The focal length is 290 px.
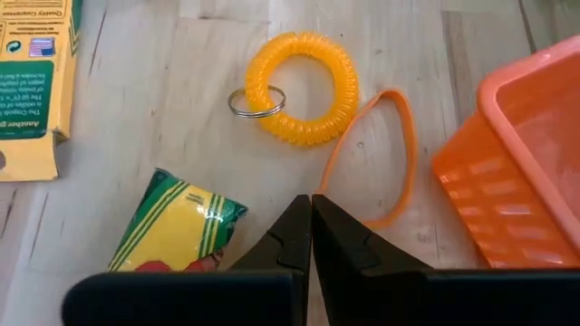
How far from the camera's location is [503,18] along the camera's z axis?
15.0cm

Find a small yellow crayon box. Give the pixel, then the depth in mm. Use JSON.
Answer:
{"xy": [34, 86], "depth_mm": 118}

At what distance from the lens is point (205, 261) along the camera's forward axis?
9.5 cm

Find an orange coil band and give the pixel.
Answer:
(304, 89)

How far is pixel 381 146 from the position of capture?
0.422 ft

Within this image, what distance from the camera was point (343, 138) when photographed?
0.126m

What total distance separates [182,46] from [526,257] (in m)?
0.157

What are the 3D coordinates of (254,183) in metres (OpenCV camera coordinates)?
(-0.014, 0.009, 0.122)

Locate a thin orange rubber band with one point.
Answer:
[398, 155]

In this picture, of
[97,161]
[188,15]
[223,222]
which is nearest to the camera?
[223,222]

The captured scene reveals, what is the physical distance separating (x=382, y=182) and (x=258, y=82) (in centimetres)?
6.7

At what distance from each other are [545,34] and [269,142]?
151 millimetres

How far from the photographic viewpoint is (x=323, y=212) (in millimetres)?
89

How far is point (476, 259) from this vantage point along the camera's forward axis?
0.117 m

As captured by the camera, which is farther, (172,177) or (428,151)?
(428,151)

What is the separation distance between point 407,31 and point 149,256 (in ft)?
0.489

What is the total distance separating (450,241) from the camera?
11.9 cm

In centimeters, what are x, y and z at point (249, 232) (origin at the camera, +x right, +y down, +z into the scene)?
(-1.5, 2.8, 11.6)

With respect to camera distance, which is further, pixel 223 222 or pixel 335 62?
pixel 335 62

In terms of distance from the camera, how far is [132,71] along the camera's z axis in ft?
0.434
